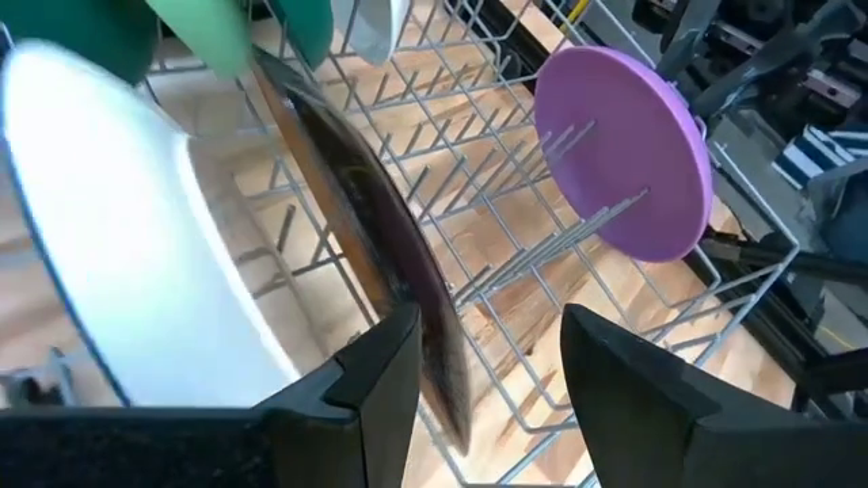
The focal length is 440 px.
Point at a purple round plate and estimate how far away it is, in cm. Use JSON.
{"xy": [640, 151], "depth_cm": 33.1}
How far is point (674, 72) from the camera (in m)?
0.324
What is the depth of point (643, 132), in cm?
31.9
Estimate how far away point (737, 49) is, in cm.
32.7
